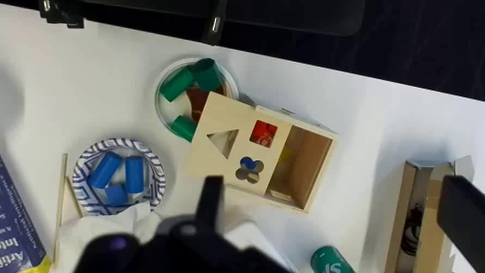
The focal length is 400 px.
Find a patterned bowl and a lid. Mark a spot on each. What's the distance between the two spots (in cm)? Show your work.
Patterned bowl: at (158, 166), depth ≈ 68.4 cm
Lid: at (243, 149), depth ≈ 64.5 cm
Offset across the image ≈ 15.0 cm
Depth offset = 68.4 − 64.5 = 3.9 cm
Distance = √(offset across the image² + depth offset²) = √(15.0² + 3.9²) = 15.5 cm
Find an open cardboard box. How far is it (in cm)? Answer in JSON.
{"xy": [397, 221], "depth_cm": 83.0}
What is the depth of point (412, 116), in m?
0.783
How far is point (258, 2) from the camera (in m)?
0.622
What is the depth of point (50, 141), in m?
0.664
